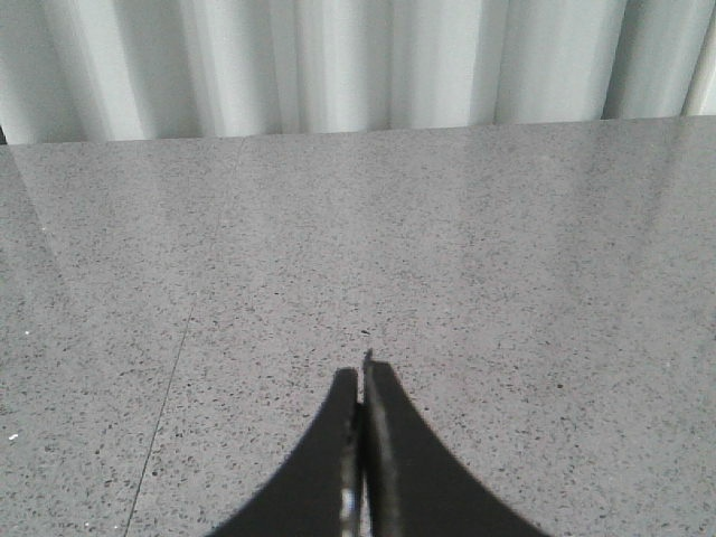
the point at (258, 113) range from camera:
26.3 inches
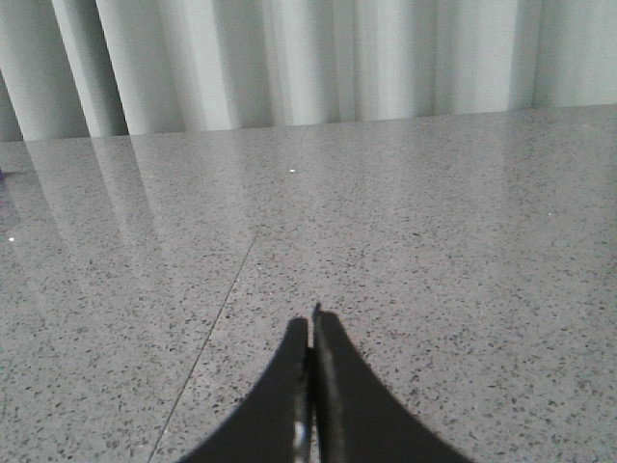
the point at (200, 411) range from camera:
8.5 inches
